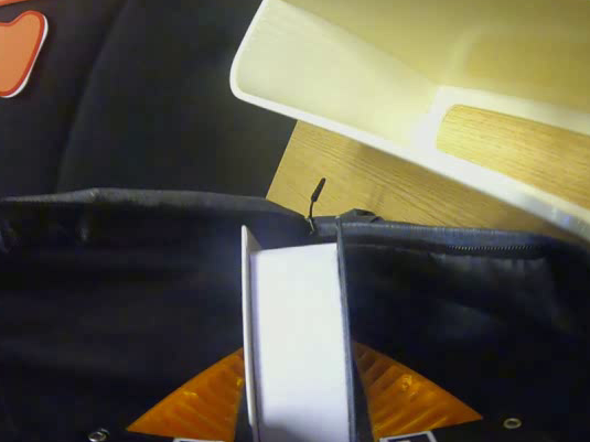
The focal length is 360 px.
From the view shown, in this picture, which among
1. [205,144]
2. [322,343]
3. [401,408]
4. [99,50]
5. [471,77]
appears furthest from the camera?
[205,144]

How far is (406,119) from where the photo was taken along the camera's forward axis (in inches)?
11.17

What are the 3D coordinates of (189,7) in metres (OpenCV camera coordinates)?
(-0.136, -0.310, 0.360)

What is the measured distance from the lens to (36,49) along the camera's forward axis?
28.5cm

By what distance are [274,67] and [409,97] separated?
0.12m

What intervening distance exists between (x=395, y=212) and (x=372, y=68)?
0.531ft

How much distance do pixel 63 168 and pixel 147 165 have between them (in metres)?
0.12

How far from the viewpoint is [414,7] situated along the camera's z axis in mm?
154

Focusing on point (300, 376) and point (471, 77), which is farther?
point (471, 77)

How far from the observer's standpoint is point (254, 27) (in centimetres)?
21.7

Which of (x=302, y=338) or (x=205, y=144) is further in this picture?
(x=205, y=144)

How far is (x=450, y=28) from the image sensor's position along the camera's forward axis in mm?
161

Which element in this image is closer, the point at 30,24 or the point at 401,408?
the point at 401,408

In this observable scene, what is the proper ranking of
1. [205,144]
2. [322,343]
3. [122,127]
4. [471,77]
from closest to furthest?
1. [322,343]
2. [471,77]
3. [122,127]
4. [205,144]

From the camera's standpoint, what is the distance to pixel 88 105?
1.190 feet

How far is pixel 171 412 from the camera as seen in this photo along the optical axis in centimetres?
9.0

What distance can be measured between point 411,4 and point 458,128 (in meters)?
0.14

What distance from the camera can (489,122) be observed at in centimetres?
24.0

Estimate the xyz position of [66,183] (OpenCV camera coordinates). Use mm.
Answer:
(-304, -52, 396)

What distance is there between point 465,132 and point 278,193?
0.34 meters

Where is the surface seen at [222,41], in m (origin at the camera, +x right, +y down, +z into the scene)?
(-0.097, -0.273, 0.410)

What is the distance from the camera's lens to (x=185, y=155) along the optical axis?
1.547ft

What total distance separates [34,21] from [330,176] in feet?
1.48
